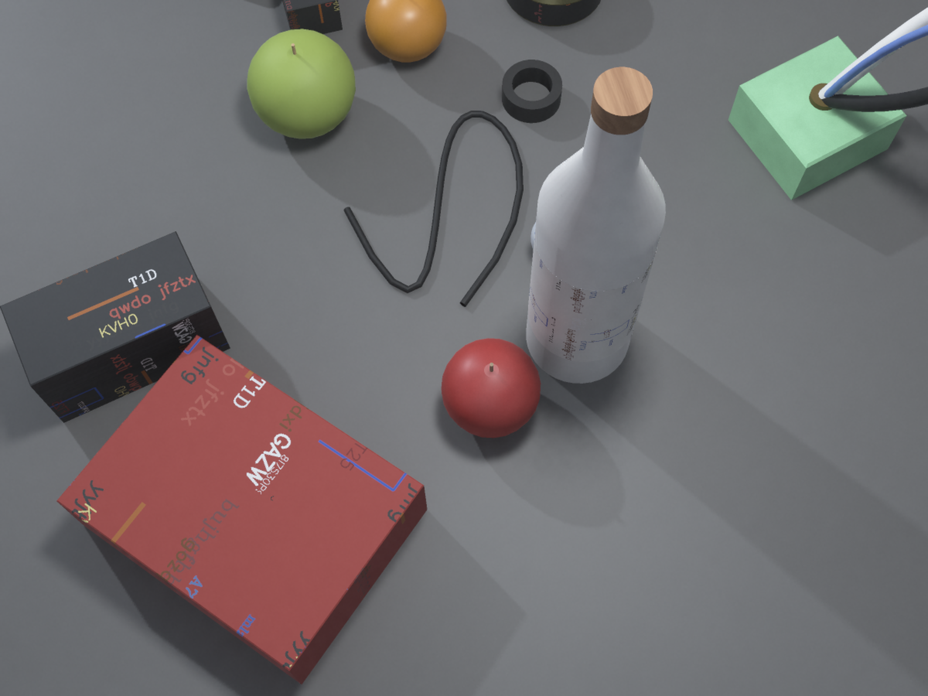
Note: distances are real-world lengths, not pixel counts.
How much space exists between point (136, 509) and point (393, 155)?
0.346 m

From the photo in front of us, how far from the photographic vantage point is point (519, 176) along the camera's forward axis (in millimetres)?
934

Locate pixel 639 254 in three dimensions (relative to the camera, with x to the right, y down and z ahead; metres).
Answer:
(0.102, -0.055, 0.701)

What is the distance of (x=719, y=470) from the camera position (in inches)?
33.16

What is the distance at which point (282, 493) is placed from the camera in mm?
778

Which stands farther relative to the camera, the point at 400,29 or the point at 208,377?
the point at 400,29

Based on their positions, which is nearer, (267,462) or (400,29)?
(267,462)

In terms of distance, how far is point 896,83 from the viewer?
0.972m

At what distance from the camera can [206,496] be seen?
77.8 centimetres

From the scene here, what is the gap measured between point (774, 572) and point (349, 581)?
288mm

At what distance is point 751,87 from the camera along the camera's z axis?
0.912 metres

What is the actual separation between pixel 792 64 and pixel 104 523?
23.71 inches

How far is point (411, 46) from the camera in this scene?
37.24 inches

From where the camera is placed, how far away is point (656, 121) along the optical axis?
960mm

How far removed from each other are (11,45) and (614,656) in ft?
2.254

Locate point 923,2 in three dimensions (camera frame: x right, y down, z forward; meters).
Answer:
(0.384, -0.288, 1.004)

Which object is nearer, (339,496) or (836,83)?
(339,496)
